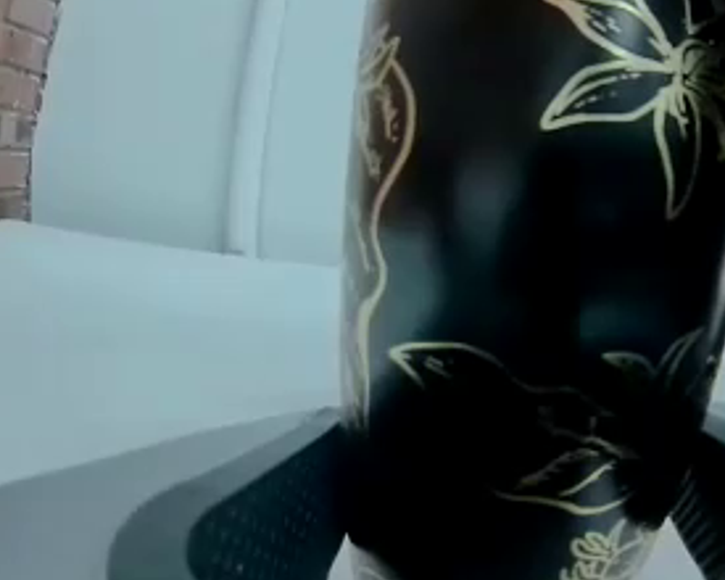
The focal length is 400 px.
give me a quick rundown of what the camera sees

A close-up of a shiny black cylindrical object with gold floral line art, with dark gripper fingers at its lower sides and a pale surface and wall behind it.

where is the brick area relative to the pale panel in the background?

The brick is to the left of the pale panel.

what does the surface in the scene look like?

It's a plain, smooth, whitish surface.

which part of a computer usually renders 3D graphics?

The GPU

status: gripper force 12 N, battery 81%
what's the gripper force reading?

The gripper force is 12 N.

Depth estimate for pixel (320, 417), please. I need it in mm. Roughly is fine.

112

